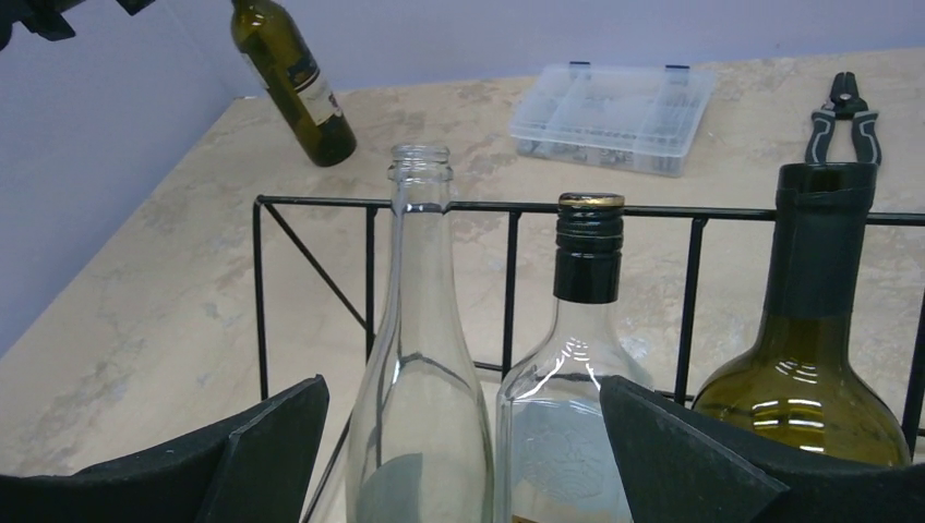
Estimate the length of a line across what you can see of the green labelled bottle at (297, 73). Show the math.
True size: about 6.8 cm
Edges: (268, 92), (315, 63)
Size in pixels = sqrt((315 - 268)^2 + (92 - 63)^2) = 55 px
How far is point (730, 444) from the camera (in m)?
0.082
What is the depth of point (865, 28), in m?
0.529
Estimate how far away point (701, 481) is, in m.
0.083
